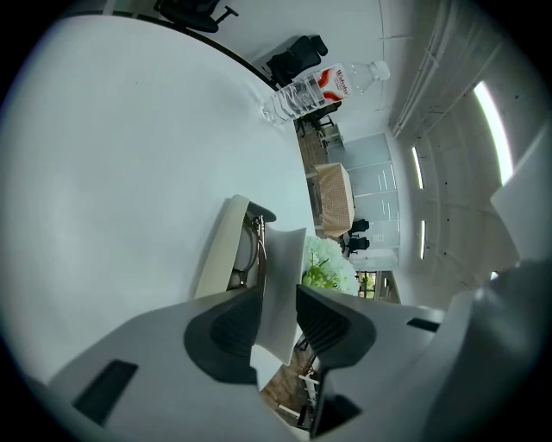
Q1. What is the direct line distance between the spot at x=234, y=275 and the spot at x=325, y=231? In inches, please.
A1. 65.8

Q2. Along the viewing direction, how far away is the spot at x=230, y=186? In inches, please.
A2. 5.9

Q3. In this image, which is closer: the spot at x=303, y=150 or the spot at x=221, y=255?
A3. spot at x=221, y=255

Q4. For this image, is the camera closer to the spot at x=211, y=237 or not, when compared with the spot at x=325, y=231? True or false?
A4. true

